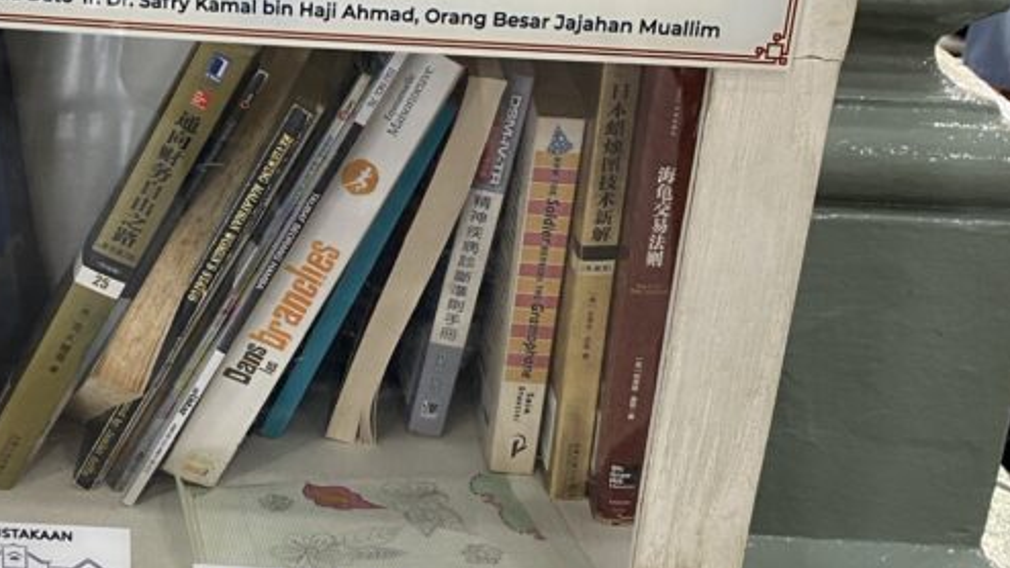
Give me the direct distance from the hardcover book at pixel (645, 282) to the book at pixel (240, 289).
~0.188 meters
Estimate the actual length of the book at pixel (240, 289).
~0.239 meters
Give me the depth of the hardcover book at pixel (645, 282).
~1.001 meters
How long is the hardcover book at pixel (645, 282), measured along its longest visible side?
~0.198 meters
